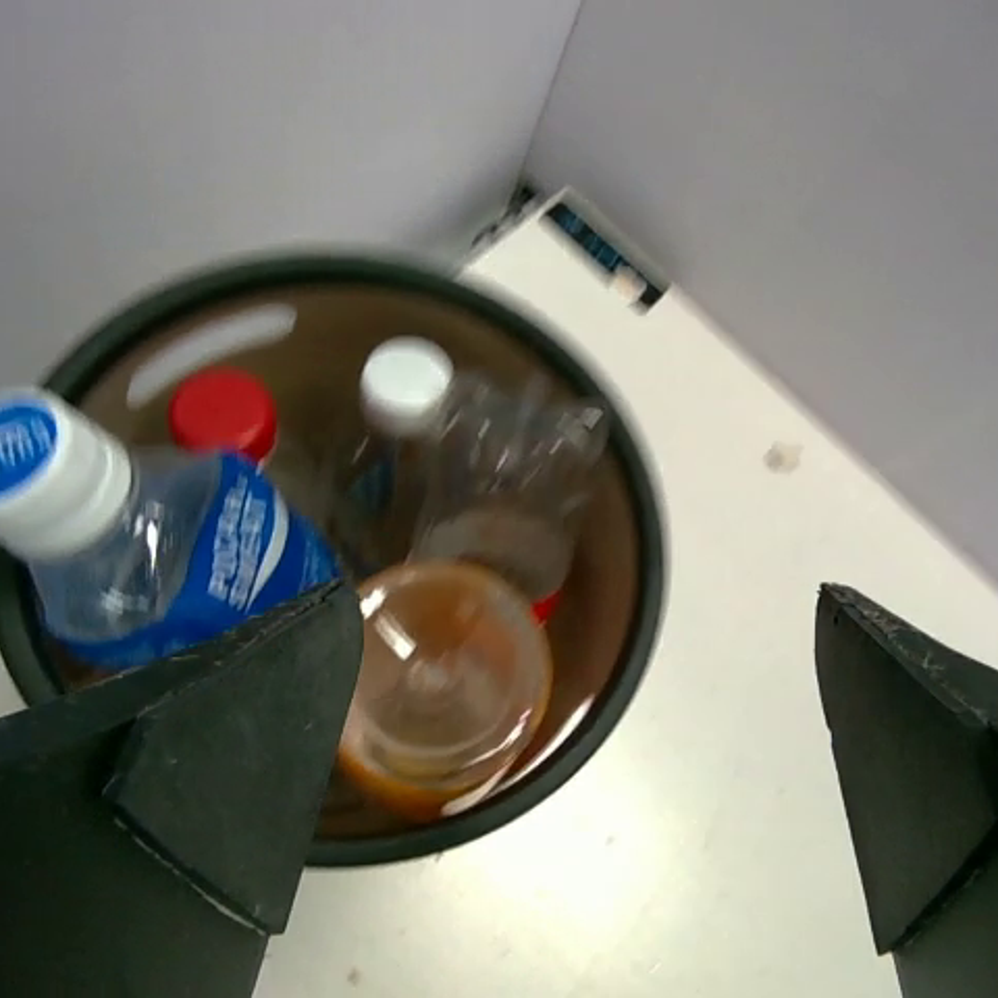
The bin at [294, 321] sits 28.3 centimeters from the camera.
The TCP must translate sideways to align with the blue-labelled bottle at [152, 549], by 10.0 centimeters to the left.
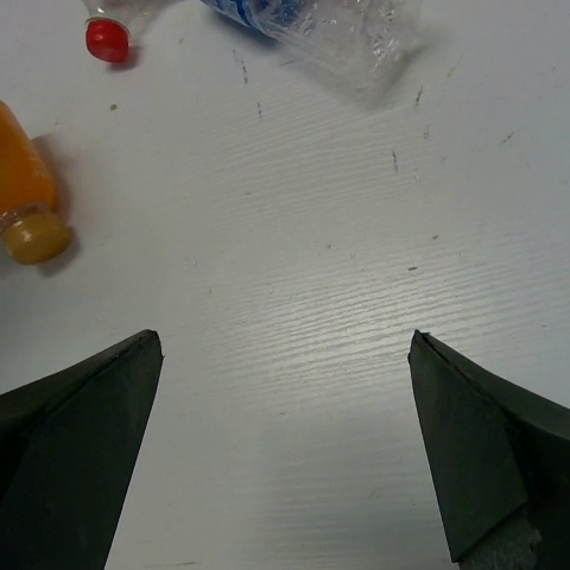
The red cap sits 34.6 centimeters from the camera.
The TCP must translate sideways to align with the red cap, by 14.4 centimeters to the left.
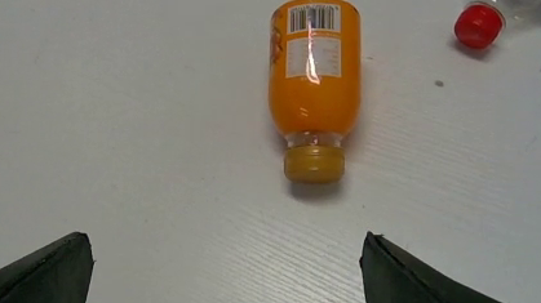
The stubby orange bottle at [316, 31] sits 32.5 centimeters from the camera.
The TCP must translate sideways to align with the stubby orange bottle, by 5.0 centimeters to the right.
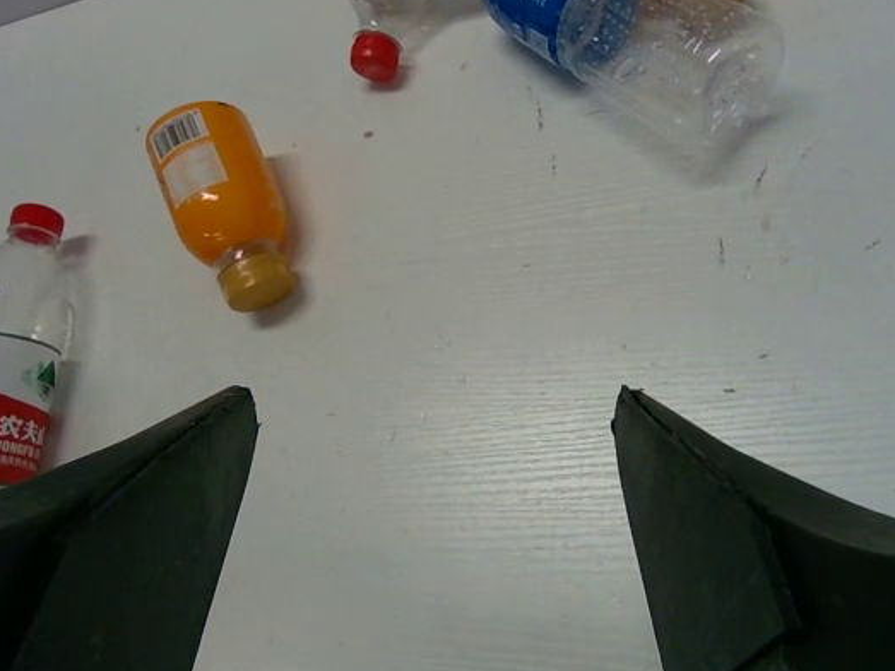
The stubby orange bottle at [216, 182] sits 37.1 centimeters from the camera.
The TCP must translate sideways to align with the stubby orange bottle at [216, 182], by 13.2 centimeters to the left.
